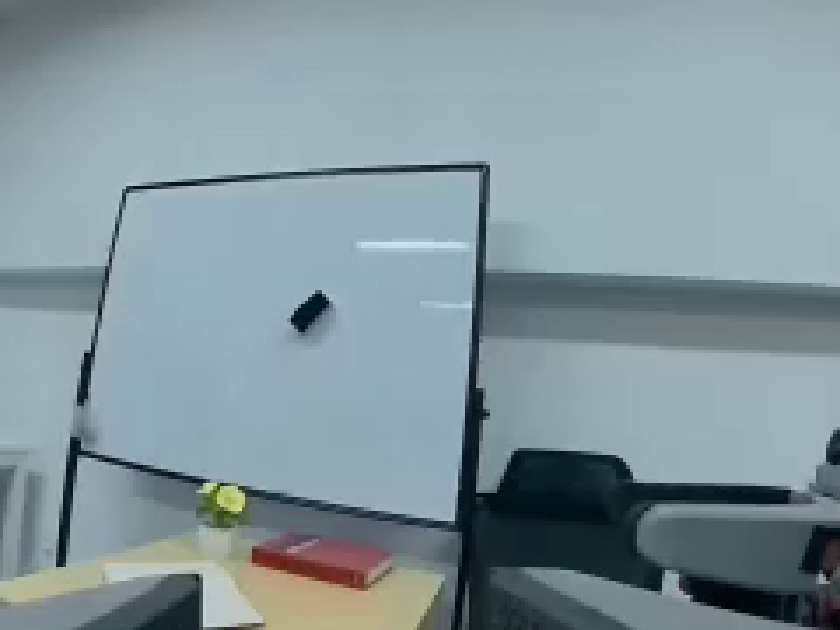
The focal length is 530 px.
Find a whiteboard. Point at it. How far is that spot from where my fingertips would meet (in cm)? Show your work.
Where the fingertips would meet: at (409, 559), depth ≈ 11.0 cm
Whiteboard: at (344, 411), depth ≈ 131.4 cm
Ahead = object depth − fingertip depth = 131.4 − 11.0 = 120.4 cm
Right of the fingertips ≈ -8.1 cm
Down from the fingertips ≈ 18.5 cm
Distance = √(ahead² + right² + down²) = √(120.4² + (-8.1)² + 18.5²) = 122.1 cm
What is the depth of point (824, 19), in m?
1.269
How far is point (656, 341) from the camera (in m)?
1.383
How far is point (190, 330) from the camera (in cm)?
150.6
